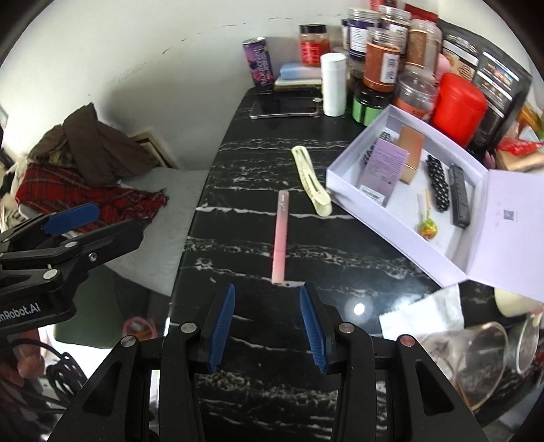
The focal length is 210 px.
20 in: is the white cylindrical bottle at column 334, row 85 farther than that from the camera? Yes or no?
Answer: No
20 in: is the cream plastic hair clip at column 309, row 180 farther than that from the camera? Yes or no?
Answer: No
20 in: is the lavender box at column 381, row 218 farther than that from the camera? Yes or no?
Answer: No
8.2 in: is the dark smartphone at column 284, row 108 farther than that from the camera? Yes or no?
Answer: Yes
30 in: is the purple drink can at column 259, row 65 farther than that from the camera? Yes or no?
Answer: No
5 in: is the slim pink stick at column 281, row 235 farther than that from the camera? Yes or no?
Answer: Yes
